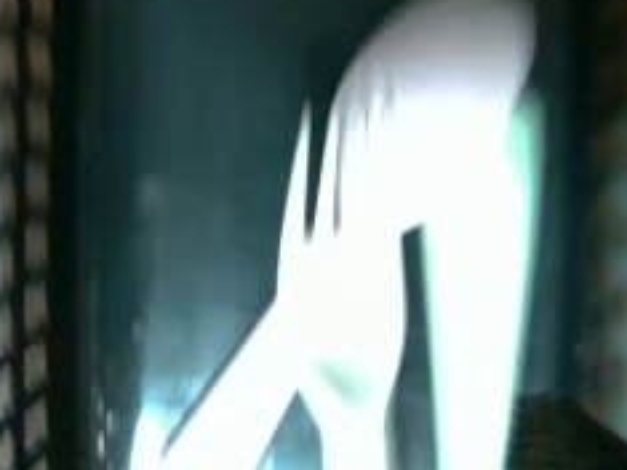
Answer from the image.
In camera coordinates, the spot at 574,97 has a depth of 16.9 cm.
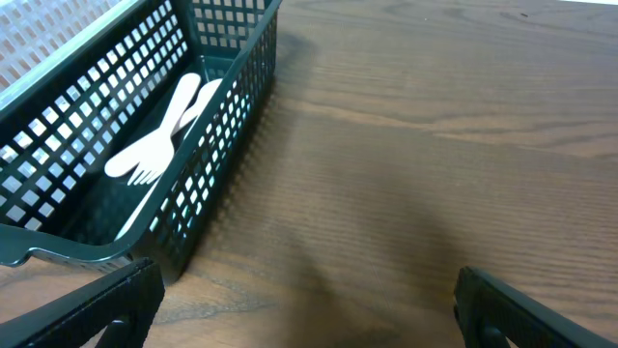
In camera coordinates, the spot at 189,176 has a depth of 18.6 cm.
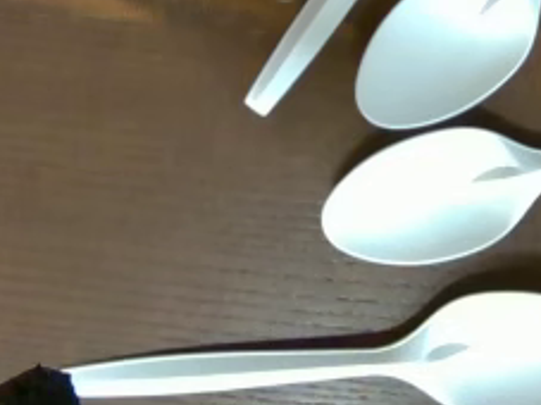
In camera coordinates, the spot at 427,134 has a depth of 21.6 cm.
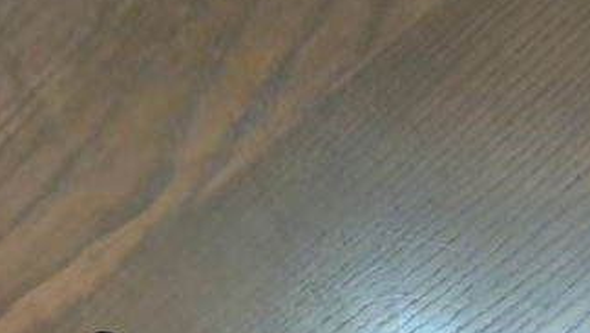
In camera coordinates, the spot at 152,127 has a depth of 26.1 cm.
